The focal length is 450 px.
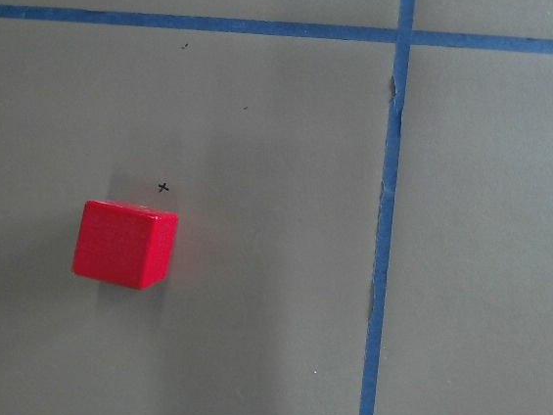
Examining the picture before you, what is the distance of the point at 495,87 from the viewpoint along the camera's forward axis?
0.32 meters

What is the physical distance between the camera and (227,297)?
1.101 ft

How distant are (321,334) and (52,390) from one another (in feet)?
0.69

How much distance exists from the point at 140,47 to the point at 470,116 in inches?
9.75

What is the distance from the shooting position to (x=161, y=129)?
0.34m

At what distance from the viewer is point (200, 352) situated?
1.105 ft

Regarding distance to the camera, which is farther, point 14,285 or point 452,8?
point 14,285

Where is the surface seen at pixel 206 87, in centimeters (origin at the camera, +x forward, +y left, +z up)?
(33.6, 5.2, 8.9)

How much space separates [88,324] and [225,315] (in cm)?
10.5

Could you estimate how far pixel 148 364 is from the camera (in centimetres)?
33.9

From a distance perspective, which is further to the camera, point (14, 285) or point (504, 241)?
point (14, 285)

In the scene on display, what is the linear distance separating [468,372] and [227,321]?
0.18 m

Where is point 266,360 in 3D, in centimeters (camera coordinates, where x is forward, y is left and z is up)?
(33.4, 0.7, -11.3)

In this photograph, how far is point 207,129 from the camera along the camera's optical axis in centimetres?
33.6

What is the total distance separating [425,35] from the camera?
326 millimetres

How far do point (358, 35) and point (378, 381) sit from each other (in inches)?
9.89

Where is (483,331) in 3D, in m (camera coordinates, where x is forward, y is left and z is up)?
(0.324, -0.148, -0.088)

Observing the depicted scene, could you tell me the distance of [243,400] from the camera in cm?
33.5

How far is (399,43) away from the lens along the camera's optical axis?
12.88 inches

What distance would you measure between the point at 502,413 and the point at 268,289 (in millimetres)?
189
